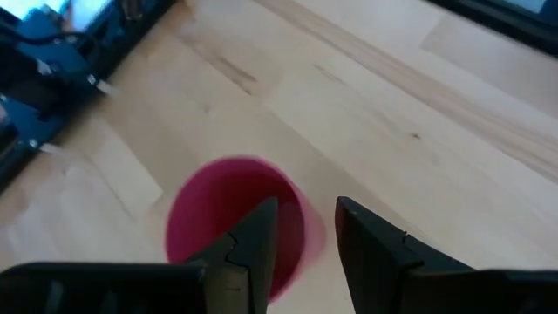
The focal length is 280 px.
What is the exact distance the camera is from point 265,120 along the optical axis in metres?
0.314

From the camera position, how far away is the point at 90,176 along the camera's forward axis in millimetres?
368

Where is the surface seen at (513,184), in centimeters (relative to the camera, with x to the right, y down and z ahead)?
(18.9, 2.0, 22.7)

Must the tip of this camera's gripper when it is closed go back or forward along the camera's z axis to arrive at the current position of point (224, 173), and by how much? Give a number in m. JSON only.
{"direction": "forward", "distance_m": 0.056}

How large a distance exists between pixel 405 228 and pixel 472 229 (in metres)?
0.051

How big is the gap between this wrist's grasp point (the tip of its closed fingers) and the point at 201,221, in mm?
88

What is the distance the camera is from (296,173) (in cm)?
28.6

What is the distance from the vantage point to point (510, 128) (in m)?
0.240

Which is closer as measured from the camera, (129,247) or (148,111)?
(129,247)

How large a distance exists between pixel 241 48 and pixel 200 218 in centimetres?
25.6

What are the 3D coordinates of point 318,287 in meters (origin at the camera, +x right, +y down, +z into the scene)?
(0.033, 0.112, 0.248)

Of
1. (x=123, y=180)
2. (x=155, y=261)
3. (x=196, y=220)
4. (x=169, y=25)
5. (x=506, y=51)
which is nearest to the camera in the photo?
(x=196, y=220)

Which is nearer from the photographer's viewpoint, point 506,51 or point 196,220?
point 196,220

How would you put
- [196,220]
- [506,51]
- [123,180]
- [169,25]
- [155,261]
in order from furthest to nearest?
[169,25] > [123,180] > [155,261] > [506,51] > [196,220]

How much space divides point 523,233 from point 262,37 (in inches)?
12.87

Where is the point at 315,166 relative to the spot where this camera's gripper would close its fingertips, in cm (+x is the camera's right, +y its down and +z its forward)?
(2.3, -1.3, 17.3)

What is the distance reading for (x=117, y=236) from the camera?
1.073 feet

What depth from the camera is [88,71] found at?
38.7 cm

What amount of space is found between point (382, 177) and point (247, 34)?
246mm

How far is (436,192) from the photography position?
9.56 inches

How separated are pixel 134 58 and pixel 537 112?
481 mm

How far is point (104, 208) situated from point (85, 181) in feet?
0.185

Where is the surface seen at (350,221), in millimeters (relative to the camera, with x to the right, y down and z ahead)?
(21, 18, 84)

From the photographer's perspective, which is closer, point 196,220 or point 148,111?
point 196,220

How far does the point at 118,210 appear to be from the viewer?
33.8 centimetres

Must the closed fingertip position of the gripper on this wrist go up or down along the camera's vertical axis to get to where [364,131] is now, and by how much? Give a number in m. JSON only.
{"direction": "up", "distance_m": 0.047}

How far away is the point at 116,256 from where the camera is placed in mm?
319
